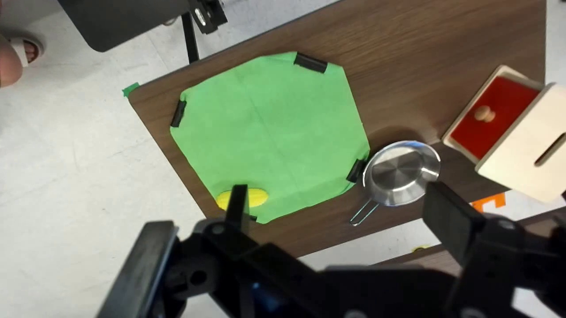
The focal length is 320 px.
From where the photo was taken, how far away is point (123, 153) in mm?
1370

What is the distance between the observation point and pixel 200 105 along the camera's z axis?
0.515m

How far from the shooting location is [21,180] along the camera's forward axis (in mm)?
1424

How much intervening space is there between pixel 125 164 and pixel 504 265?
150.5 cm

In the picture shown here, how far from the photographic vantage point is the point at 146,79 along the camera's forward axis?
1.212 m

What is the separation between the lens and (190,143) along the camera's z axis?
21.55 inches

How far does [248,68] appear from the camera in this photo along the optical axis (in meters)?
0.488

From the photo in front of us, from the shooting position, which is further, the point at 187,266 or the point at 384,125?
the point at 384,125

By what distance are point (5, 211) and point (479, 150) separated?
1899mm

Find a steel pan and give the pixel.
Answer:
(400, 172)

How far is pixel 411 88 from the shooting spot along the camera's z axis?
1.667ft

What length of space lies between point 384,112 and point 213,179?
0.317 meters

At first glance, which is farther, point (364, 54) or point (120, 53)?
point (120, 53)

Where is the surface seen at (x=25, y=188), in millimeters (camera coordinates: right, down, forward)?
(-1154, 126, 1445)

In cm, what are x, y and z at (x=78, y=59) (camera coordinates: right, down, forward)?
(-74.4, -36.3, 117.0)

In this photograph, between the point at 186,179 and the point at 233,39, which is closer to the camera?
the point at 186,179

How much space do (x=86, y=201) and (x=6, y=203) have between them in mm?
362

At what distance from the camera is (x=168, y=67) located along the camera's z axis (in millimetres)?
1190
